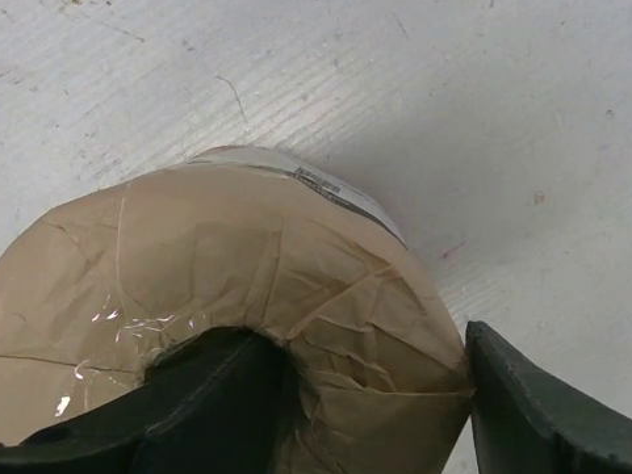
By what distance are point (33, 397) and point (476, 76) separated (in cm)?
18.0

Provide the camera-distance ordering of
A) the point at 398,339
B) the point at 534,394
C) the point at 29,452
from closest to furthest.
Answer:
the point at 29,452, the point at 534,394, the point at 398,339

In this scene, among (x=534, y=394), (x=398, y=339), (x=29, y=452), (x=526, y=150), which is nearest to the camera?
(x=29, y=452)

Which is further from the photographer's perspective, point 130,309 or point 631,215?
point 631,215

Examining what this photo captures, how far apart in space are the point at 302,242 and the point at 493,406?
5.0 cm

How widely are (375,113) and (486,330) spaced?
0.389 feet

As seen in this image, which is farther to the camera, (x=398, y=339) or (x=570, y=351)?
(x=570, y=351)

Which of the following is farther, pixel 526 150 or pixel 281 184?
pixel 526 150

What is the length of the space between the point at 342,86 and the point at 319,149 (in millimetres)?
25

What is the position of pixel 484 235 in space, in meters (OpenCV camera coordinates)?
(0.069, -0.001, 0.227)

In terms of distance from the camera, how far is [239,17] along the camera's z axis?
22.0cm

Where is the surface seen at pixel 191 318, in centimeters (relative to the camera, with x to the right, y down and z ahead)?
(-2.5, 1.7, 12.1)

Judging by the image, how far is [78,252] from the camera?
0.403 ft

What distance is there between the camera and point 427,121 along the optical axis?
22.1cm

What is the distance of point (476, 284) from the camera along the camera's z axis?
0.230m

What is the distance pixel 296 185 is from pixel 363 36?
11.2cm

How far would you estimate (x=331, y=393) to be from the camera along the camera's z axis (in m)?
0.119

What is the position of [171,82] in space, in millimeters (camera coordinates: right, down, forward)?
(-53, -58, 225)

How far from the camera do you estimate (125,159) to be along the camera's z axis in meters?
0.230

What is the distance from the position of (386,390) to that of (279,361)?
2.8 cm

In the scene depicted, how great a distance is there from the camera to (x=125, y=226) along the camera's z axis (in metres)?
0.121

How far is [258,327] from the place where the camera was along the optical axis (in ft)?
0.392

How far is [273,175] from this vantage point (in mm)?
132
